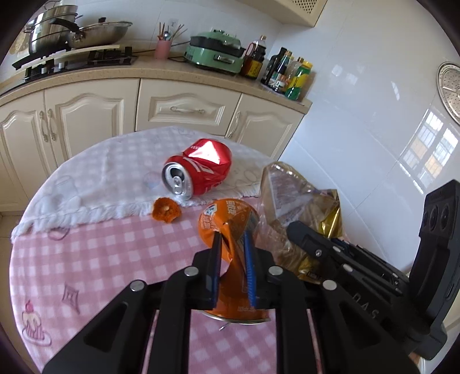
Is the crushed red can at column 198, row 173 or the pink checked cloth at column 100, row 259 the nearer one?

pink checked cloth

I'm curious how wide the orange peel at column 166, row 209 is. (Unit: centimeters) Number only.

3.7

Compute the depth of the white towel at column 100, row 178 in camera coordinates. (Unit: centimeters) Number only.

20.3

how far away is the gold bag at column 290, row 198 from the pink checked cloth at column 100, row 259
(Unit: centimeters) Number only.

20.7

